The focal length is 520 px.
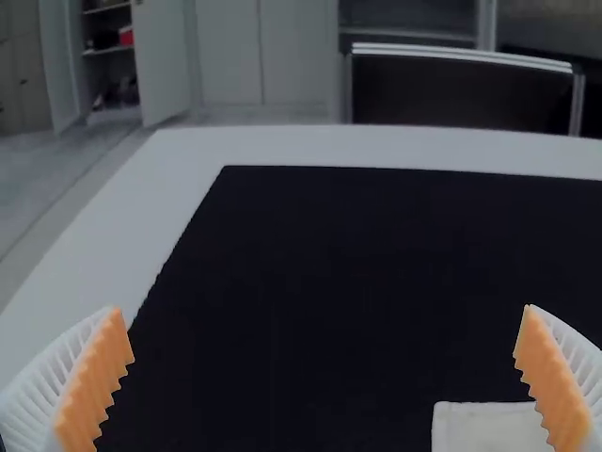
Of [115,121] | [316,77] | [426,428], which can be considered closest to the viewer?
[426,428]

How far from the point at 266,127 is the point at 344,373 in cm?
71.3

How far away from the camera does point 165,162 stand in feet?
2.930

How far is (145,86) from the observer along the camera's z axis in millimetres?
3264

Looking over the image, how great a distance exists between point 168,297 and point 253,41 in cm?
329.2

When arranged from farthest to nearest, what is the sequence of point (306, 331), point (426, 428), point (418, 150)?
point (418, 150) > point (306, 331) > point (426, 428)

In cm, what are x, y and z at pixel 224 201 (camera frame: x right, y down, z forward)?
(-14.7, -4.7, 72.5)

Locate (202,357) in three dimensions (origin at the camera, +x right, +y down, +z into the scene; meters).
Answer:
(-0.115, 0.111, 0.451)

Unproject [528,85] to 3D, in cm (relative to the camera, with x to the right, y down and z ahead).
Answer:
(64.2, -48.1, 148.9)

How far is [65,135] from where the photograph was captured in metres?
3.763

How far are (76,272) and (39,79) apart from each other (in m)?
3.964

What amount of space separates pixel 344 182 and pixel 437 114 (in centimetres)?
93.2

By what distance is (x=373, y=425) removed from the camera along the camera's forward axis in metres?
0.384

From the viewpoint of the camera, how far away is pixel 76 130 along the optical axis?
384.1 cm

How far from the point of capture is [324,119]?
3444mm

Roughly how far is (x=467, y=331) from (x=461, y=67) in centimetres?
122.3

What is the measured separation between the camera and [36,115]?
148.21 inches

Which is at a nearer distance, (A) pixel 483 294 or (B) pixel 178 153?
(A) pixel 483 294

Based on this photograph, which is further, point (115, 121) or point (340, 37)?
point (115, 121)

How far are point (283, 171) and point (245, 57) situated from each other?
3019 millimetres

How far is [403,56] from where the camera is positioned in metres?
1.512

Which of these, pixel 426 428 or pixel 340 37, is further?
pixel 340 37

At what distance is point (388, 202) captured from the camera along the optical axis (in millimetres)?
714
